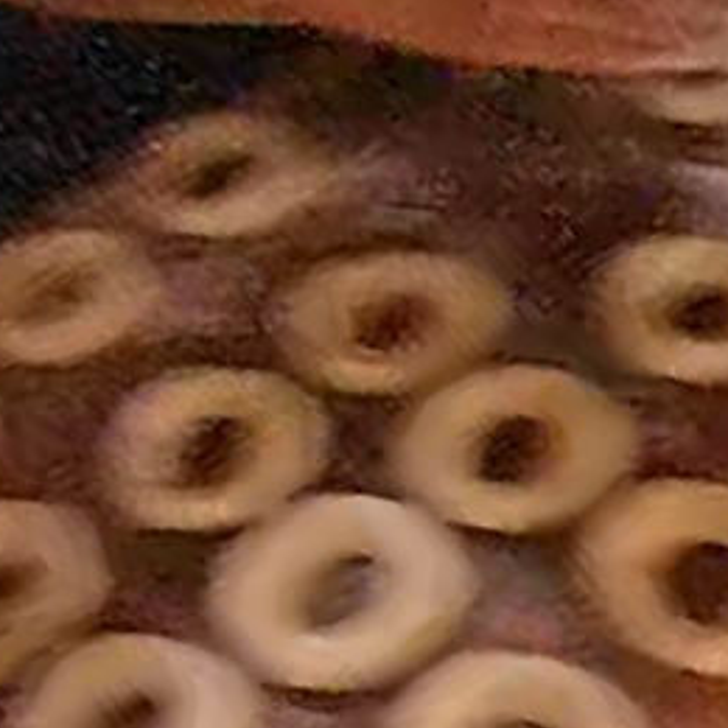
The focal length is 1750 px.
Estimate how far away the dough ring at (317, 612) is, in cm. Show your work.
Edges: (206, 594), (477, 594)
Real span ≈ 10.1 cm
Span in the image = 477 − 206 = 271 px
Distance = focal length × real span / span in the image = 1750 × 10.1 / 271 = 65.2 cm
